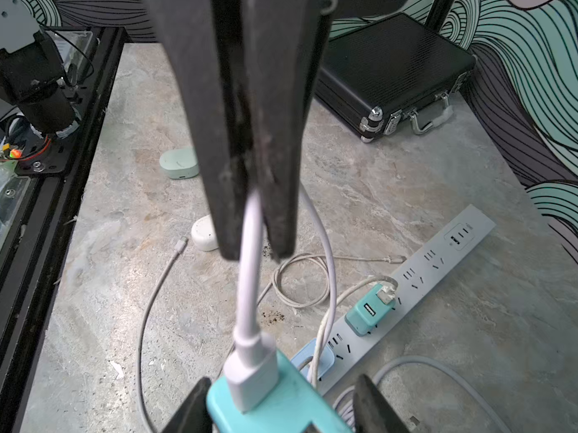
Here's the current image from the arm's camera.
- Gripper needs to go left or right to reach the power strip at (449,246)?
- Right.
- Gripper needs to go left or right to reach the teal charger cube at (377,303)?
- Right.
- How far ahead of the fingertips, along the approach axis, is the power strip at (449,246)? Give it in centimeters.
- 26.6cm.
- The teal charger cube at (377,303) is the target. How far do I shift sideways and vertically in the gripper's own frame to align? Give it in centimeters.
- 9.8cm right, 10.0cm down.
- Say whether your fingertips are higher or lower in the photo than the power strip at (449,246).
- Lower.
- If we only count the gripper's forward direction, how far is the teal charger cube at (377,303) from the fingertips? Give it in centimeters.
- 16.1cm.
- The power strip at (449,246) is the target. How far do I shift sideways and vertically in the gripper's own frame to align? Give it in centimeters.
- 22.6cm right, 9.7cm down.
